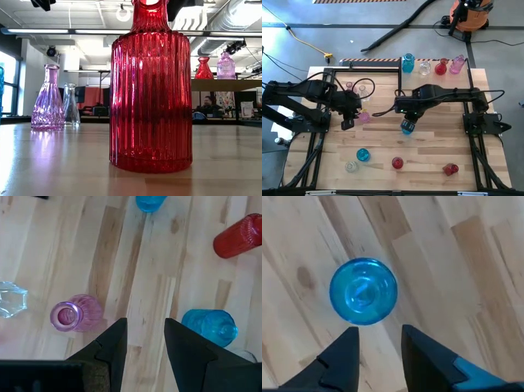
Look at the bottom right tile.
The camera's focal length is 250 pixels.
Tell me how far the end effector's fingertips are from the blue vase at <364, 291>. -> 5.3 inches
